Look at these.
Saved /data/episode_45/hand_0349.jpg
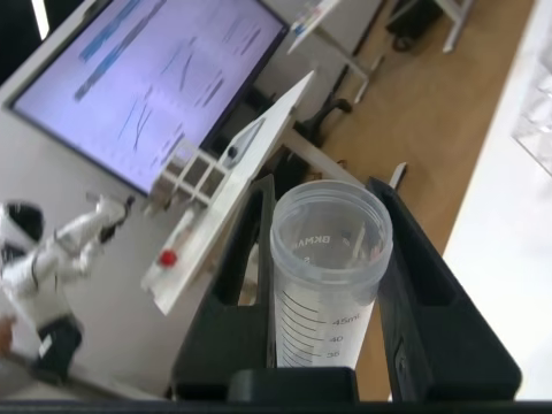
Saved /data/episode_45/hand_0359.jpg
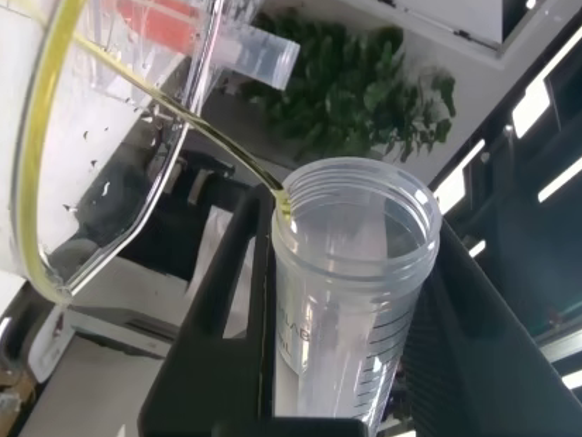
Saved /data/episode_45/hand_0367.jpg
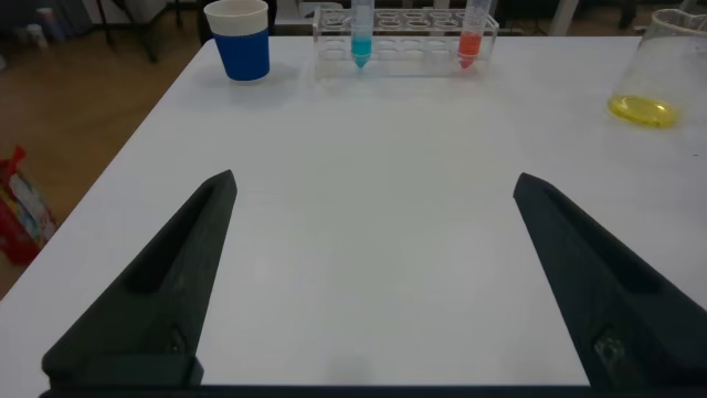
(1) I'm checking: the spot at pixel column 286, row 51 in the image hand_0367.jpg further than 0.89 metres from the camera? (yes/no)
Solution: no
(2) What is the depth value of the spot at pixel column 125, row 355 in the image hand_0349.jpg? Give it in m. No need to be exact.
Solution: 2.8 metres
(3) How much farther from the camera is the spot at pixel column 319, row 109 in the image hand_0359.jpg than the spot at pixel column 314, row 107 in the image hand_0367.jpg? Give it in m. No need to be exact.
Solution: 2.5 metres
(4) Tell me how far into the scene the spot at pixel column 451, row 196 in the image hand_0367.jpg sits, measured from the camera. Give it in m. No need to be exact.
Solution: 0.3 metres
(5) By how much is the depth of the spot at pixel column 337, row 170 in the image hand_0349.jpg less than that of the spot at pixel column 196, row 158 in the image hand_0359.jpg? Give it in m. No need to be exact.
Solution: 0.8 metres
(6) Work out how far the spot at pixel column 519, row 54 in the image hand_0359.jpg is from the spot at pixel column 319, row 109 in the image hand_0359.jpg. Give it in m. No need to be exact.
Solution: 1.4 metres
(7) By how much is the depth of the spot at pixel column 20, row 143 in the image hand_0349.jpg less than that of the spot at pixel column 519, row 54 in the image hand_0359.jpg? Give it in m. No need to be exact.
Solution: 0.4 metres
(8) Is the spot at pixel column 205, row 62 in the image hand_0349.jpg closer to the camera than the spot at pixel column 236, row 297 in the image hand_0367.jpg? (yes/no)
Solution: no
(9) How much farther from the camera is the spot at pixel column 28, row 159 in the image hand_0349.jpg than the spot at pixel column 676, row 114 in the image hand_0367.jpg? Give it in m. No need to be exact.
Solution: 2.2 metres
